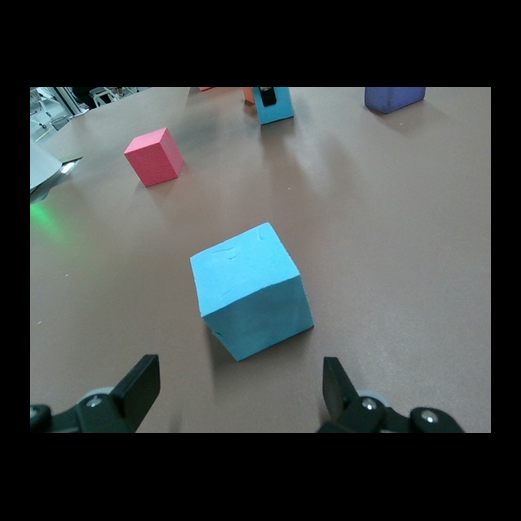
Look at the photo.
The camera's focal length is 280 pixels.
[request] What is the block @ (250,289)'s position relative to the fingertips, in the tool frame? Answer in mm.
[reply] 4 mm right; 42 mm up; 8 mm forward
